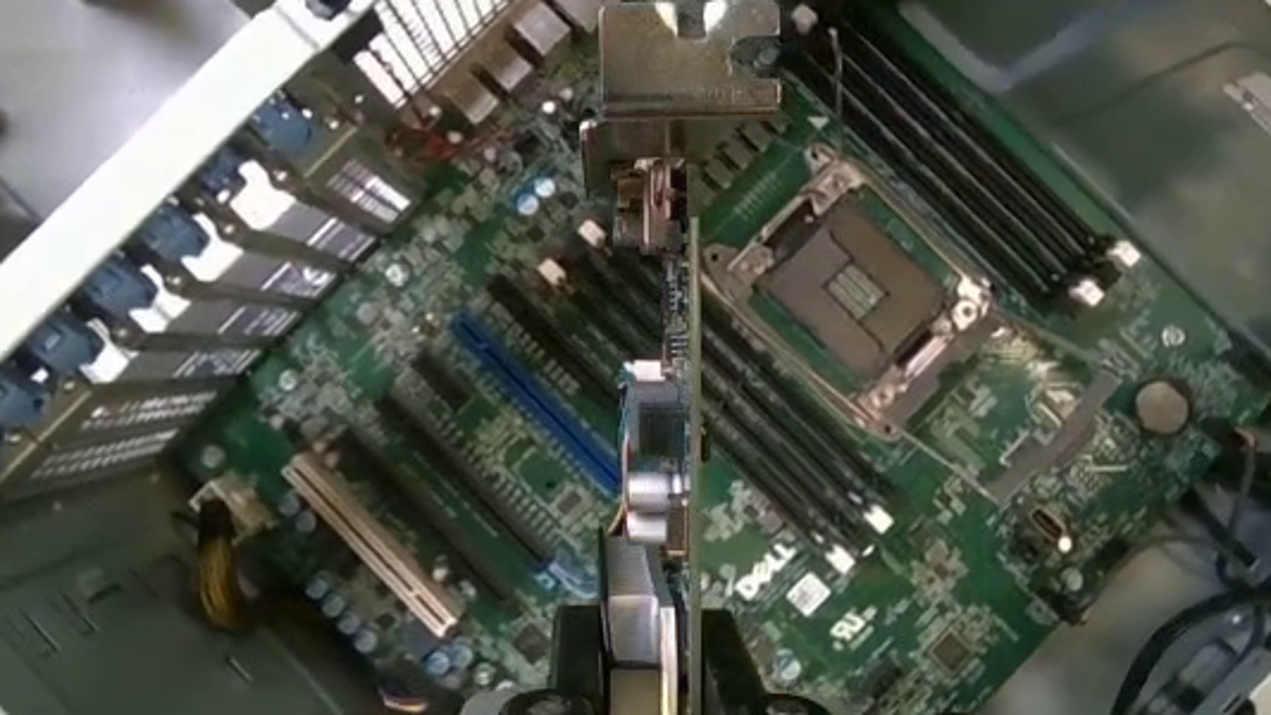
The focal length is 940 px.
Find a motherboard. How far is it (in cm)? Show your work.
Position in the image: (964, 394)
Endpoints: (414, 118), (987, 694)
Size in pixels = sqrt((987 - 414)^2 + (694 - 118)^2) = 812 px
Physical size ≈ 30.2 cm
Depth = focal length * physical size / size in pixels = 940 * 30.2 / 812 = 35.0 cm
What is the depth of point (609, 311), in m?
0.359
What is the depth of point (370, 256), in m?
0.367
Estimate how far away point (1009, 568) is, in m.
0.350
